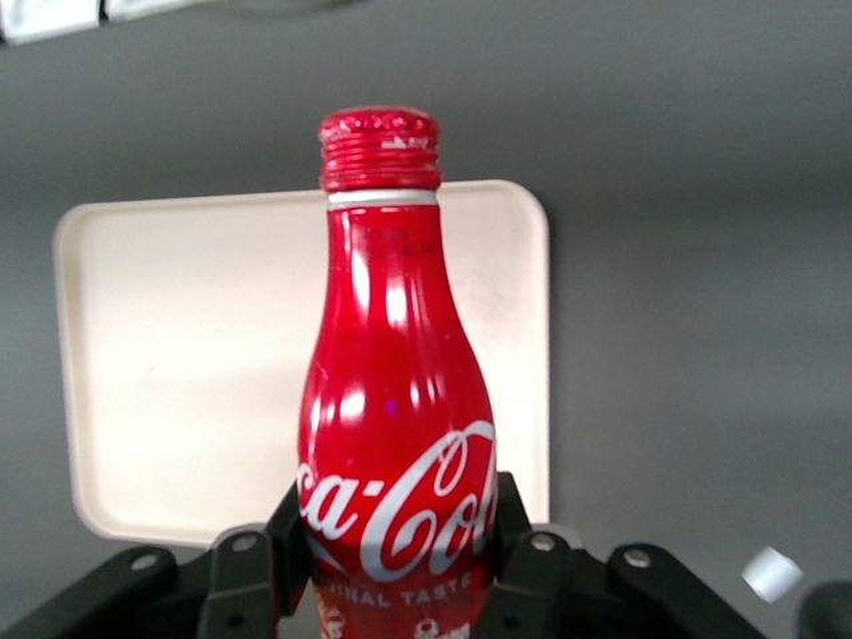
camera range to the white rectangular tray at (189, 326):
0.389 metres.
